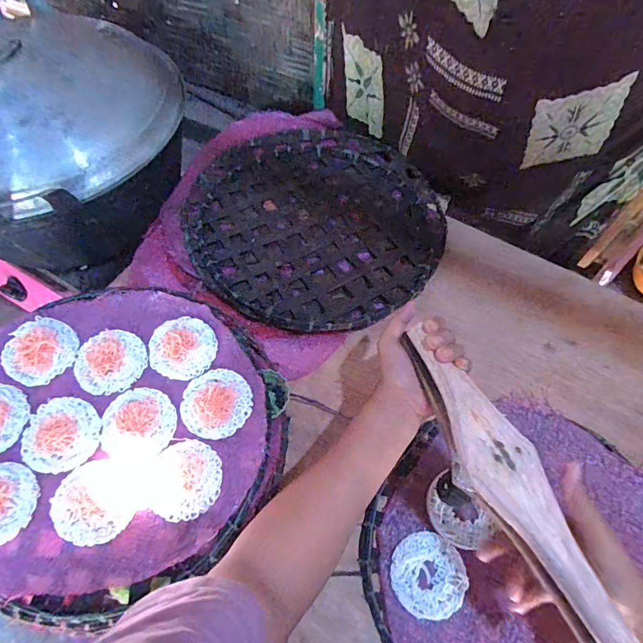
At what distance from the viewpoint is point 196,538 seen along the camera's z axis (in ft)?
1.37

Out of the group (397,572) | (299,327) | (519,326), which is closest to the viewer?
(397,572)

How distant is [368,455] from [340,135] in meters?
0.61

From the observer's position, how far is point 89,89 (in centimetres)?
58.0

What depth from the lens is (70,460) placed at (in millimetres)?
442

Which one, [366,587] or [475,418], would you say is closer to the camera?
[475,418]

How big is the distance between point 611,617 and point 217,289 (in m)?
0.53

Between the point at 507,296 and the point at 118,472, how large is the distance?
1.909ft

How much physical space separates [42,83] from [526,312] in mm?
746

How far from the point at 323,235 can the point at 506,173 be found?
0.30 meters

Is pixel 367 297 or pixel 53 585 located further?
pixel 367 297

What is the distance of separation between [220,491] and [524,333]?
0.48 metres

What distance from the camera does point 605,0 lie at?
0.48 m

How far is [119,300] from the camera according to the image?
535 mm

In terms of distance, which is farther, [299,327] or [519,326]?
[519,326]

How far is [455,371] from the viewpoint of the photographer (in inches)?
15.96

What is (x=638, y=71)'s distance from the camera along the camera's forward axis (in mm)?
505

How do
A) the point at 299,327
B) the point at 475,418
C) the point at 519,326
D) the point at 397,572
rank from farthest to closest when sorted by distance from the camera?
the point at 519,326 → the point at 299,327 → the point at 397,572 → the point at 475,418

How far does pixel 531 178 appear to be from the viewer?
0.67 metres

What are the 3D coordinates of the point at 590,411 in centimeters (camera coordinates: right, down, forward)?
(35.5, 12.1, 57.2)

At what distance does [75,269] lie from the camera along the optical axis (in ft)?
2.34

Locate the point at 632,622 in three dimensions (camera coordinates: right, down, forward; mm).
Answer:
(239, 232, 327)

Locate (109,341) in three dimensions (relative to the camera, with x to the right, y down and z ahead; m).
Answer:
(-0.251, 0.025, 0.506)
